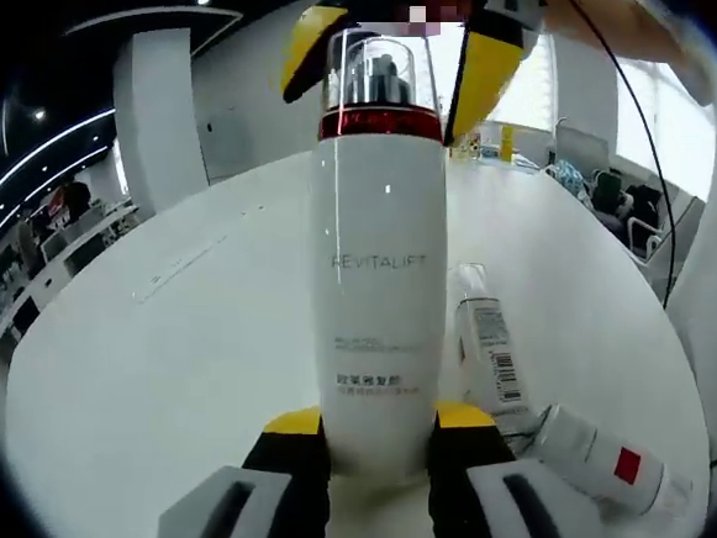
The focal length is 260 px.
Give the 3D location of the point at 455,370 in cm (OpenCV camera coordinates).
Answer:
(5.4, 5.6, 13.0)

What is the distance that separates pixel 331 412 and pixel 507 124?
237.1cm

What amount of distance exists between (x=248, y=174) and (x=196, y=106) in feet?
9.613

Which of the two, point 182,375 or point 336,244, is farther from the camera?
point 182,375

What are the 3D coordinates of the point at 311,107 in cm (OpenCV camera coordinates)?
(-46.8, -155.9, 214.6)

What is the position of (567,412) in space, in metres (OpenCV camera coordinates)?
(0.089, 0.060, 0.071)

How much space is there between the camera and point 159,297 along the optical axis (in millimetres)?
233

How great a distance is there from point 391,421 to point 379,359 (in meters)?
0.022

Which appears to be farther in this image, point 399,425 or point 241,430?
point 241,430

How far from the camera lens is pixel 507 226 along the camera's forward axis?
28.9 cm

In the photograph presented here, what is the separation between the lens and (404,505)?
7.4cm

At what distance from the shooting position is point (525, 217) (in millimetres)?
314

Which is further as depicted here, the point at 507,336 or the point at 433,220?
the point at 507,336

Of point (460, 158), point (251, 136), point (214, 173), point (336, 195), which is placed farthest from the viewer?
point (214, 173)

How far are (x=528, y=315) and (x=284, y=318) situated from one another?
18.2 centimetres

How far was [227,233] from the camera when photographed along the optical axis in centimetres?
36.3

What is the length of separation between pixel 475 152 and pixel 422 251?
81.9 cm

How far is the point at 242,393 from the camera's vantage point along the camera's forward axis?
13.2cm

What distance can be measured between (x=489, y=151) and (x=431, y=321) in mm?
1027

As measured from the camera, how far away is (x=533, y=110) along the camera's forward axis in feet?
4.893

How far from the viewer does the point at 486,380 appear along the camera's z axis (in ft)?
0.311

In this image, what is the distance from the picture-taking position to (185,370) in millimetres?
147

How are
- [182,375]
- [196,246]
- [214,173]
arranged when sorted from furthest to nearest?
[214,173], [196,246], [182,375]
